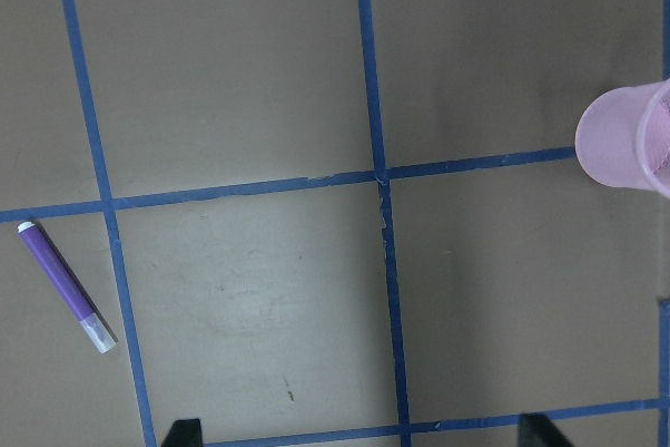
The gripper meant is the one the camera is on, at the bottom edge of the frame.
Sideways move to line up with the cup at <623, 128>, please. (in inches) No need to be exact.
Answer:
Right: 8 in
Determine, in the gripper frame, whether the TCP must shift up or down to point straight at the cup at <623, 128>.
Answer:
Up
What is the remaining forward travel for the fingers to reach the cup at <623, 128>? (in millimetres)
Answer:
212 mm
